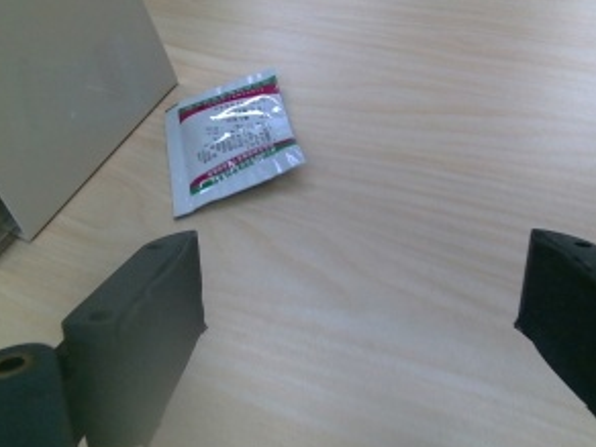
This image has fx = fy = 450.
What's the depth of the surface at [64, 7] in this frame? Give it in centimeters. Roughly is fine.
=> Roughly 20 cm from the viewpoint.
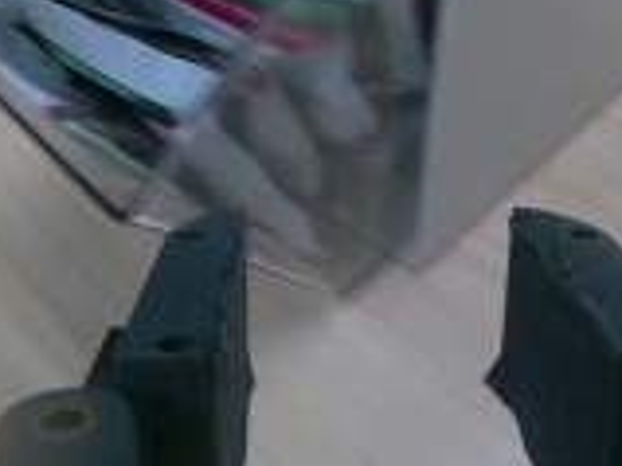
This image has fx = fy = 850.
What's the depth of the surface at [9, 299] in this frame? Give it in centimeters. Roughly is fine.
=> Roughly 25 cm from the viewpoint.
